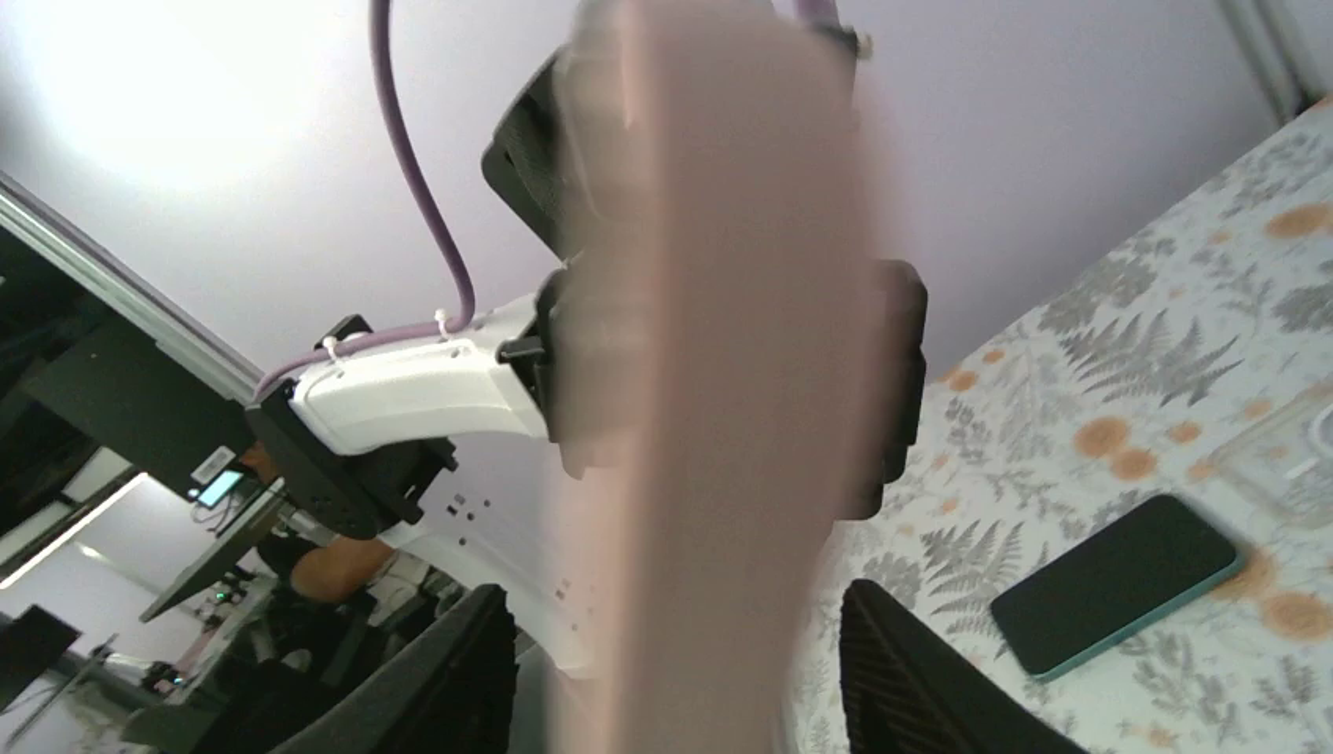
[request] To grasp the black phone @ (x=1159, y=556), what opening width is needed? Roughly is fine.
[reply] 7 centimeters.
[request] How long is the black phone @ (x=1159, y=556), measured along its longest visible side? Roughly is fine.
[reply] 14 centimeters.
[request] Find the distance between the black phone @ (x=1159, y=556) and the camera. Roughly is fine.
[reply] 42 centimeters.
